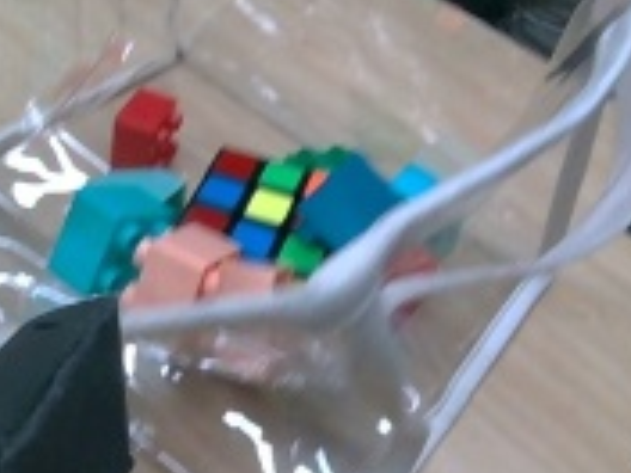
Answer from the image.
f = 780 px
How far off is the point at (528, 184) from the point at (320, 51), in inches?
5.9 in

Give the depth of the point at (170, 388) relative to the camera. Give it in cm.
29.3 cm

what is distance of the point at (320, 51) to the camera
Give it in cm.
48.1 cm

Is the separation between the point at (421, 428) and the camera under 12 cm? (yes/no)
no

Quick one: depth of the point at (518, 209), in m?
0.406 m

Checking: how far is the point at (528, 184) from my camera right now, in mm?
424 mm

